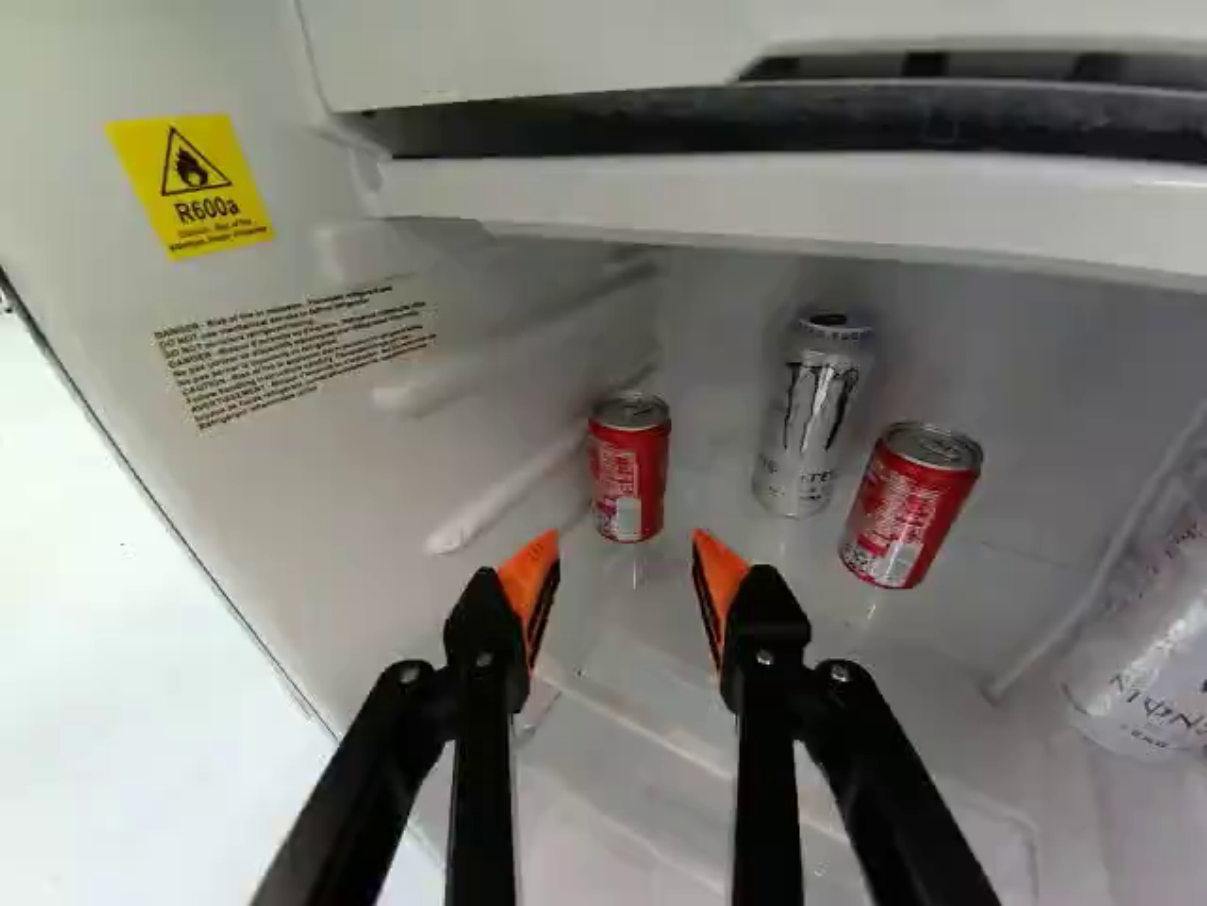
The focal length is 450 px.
Question: What's the camera's distance to the white ledge at <811, 195>?
A: 6.1 in
B: 2.5 in
C: 3.9 in
Answer: C

Question: Can you tell whether the red can at <627, 470> is broader than 4.5 in?
A: Yes
B: No
Answer: B

Question: Is the taller silver can at <811, 418> nearer the camera than the yellow sticker at <191, 185>, or is it the reverse?
A: the yellow sticker
B: the taller silver can
Answer: A

Question: Please estimate the real-world length of the red can at <627, 470>, taking its longest visible dimension.
A: 0.6 in
B: 1.2 in
C: 2.3 in
D: 4.3 in
Answer: D

Question: distance camera the red can at <627, 470>
A: 24.5 in
B: 34.9 in
C: 12.0 in
D: 17.1 in
Answer: C

